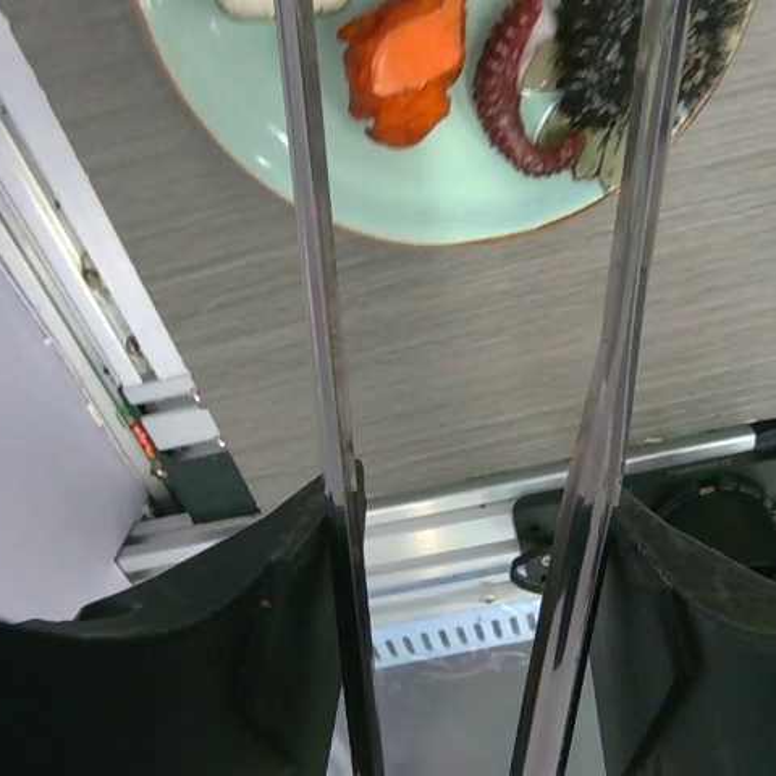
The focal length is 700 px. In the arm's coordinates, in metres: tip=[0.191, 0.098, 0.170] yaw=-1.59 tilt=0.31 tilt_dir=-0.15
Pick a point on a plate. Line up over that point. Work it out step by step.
Plate: at (440, 202)
Going straight down, the gripper lands at: (456, 247)
Gap right in the picture ≈ -0.005 m
Gap up in the picture ≈ 0.016 m
Picture right, in the arm's axes = (cos(yaw), sin(yaw)) = (cos(-1.59), sin(-1.59)) = (-0.019, -1.000)
Picture up, in the arm's axes = (-sin(yaw), cos(yaw)) = (1.000, -0.019)
Move = gap right × picture right + gap up × picture up = -0.005 × (-0.019, -1.000) + 0.016 × (1.000, -0.019) = (0.016, 0.005) m
Target = tip + move = (0.191, 0.098) + (0.016, 0.005) = (0.207, 0.103) m
Length of the move = √(0.016² + 0.005²) = 0.017 m
Lined up before moving (within 0.02 m)? 0.017 < 0.02, so yes
